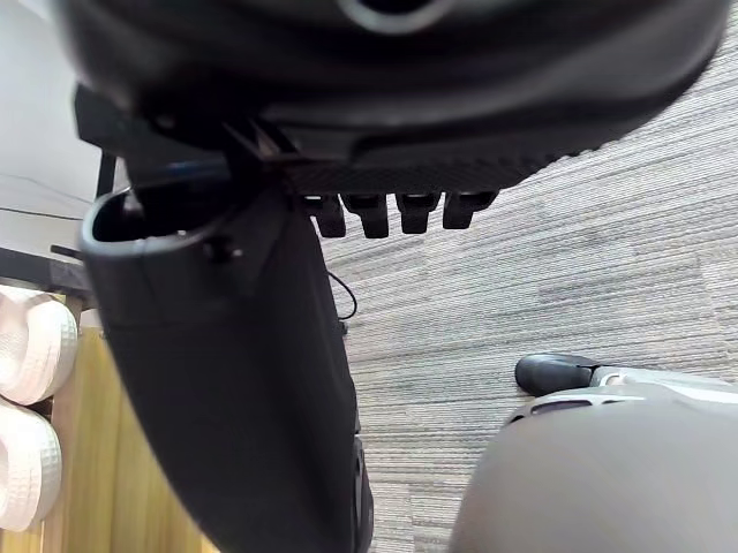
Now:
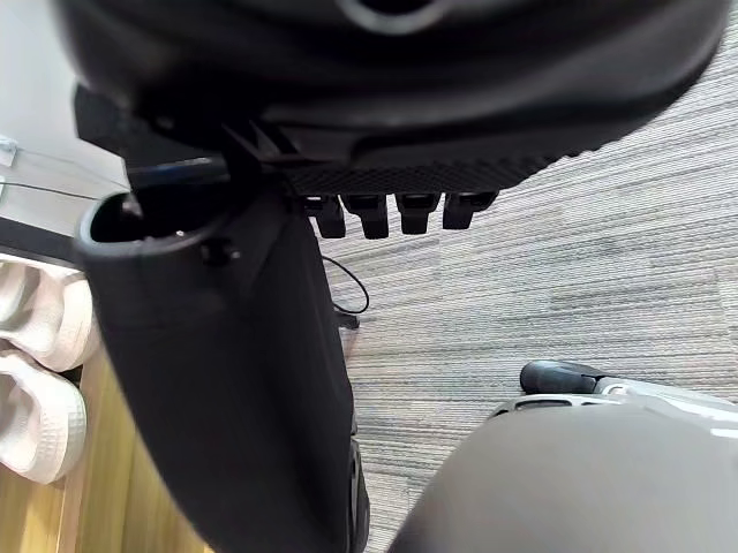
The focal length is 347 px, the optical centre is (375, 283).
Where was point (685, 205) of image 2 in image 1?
[663, 193]
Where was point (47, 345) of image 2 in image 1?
[11, 375]
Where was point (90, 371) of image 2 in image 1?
[62, 401]
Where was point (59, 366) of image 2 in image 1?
[26, 399]
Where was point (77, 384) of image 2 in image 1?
[48, 417]
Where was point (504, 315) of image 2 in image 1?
[494, 311]
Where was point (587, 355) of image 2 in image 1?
[579, 346]
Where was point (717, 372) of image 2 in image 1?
[707, 354]
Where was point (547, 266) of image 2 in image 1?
[533, 260]
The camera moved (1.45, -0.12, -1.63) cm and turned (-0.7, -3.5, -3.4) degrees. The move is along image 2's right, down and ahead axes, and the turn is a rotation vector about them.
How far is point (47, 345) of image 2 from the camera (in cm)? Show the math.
Match in image 1: (11, 375)
Lens distortion: small
Without the rotation = (11, 375) rotated by (0.7, 3.5, 3.4) degrees = (49, 345)
Parallax in x = 49 - 47 = 2 px, too small to triangulate
Depth: about 30.6 cm
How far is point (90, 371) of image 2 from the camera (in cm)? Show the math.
Match in image 1: (62, 401)
Lens distortion: small
Without the rotation = (62, 401) rotated by (0.7, 3.5, 3.4) degrees = (94, 373)
Parallax in x = 94 - 90 = 4 px, too small to triangulate
Depth: about 31.4 cm
